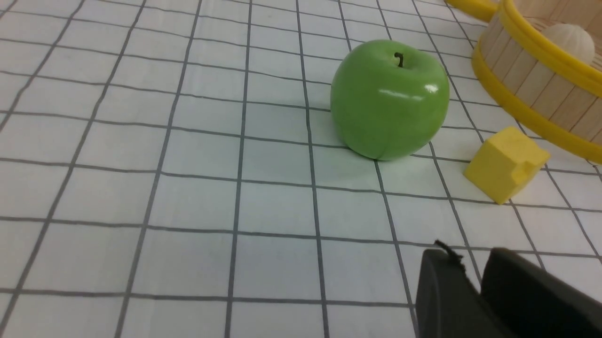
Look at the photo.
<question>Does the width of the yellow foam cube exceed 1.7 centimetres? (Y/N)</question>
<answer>Y</answer>
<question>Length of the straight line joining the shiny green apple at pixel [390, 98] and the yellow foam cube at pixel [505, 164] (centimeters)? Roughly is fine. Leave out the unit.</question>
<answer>9</answer>
